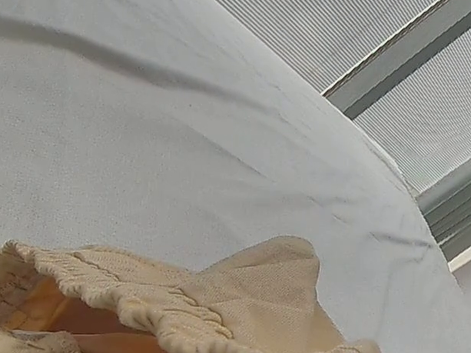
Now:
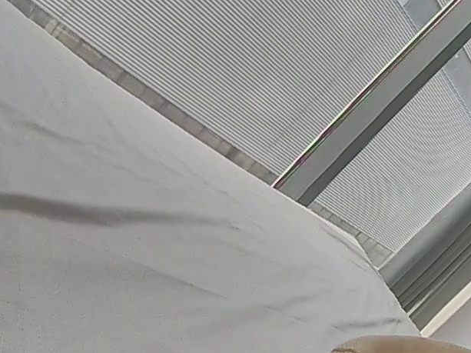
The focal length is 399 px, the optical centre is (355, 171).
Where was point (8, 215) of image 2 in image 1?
[59, 54]
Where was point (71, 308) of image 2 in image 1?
[115, 153]
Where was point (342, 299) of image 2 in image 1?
[379, 212]
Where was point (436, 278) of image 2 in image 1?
[465, 218]
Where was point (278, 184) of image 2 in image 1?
[323, 95]
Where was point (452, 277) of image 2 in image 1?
out of view
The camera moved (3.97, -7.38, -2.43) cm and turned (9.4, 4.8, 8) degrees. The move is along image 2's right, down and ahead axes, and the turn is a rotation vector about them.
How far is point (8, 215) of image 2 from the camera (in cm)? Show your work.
Match in image 1: (59, 54)
Lens distortion: too large to triangulate
Estimated depth ~ 38.1 cm
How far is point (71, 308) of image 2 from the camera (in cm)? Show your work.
Match in image 1: (115, 153)
Lens distortion: too large to triangulate
Estimated depth ~ 37.2 cm
